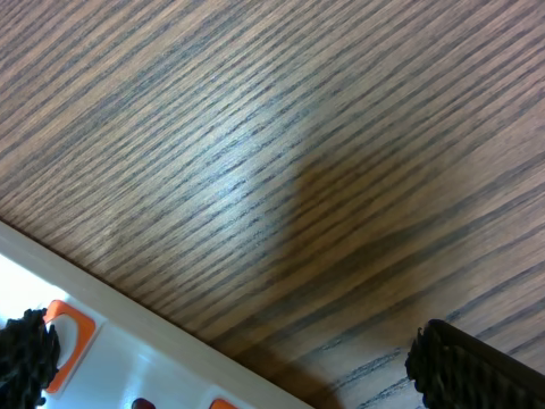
<question>What's the distance from my viewpoint to the spot at pixel x=45, y=78?
a: 12 cm
b: 6 cm
c: 1 cm
d: 3 cm</question>
<answer>a: 12 cm</answer>
<question>Depth to the spot at pixel x=500, y=264, please.
a: 24 cm
b: 11 cm
c: 5 cm
d: 3 cm</question>
<answer>b: 11 cm</answer>
<question>Need depth of the spot at pixel x=278, y=119 from the camera.
a: 8 cm
b: 12 cm
c: 6 cm</question>
<answer>b: 12 cm</answer>
<question>Please estimate how far the spot at pixel x=420, y=298 lies from the spot at pixel x=278, y=119.
a: 2 cm
b: 3 cm
c: 15 cm
d: 7 cm</question>
<answer>d: 7 cm</answer>
